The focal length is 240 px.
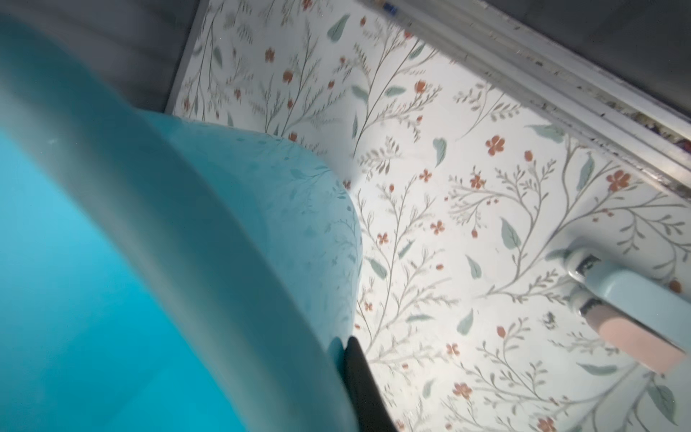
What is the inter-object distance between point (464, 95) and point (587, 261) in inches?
7.01

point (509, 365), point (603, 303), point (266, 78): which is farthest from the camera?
point (266, 78)

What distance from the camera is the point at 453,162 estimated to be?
0.257 meters

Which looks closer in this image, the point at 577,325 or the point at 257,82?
the point at 577,325

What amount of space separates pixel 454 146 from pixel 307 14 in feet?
0.765

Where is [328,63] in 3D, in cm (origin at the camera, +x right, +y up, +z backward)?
(-0.8, 17.0, -29.7)

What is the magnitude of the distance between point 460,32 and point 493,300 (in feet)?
0.859

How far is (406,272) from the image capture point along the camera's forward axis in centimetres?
29.1

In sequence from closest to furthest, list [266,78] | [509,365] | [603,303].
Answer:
[603,303]
[509,365]
[266,78]

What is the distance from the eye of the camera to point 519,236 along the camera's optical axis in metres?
0.242

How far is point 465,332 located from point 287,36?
401 mm

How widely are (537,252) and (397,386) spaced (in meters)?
0.222

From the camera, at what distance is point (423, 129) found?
0.867 ft

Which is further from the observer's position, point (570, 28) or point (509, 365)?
point (509, 365)

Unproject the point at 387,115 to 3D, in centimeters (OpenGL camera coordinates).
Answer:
(6.0, 10.3, -27.7)

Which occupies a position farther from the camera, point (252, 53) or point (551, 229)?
point (252, 53)

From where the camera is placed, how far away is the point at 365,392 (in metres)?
0.066

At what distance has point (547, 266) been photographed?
236 mm

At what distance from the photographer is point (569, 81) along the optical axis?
8.73 inches

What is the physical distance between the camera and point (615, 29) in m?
0.197

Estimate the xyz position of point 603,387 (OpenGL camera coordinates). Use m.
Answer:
(0.254, -0.154, -0.229)

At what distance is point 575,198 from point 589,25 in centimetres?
13.8

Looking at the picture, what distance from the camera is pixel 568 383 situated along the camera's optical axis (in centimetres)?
24.0
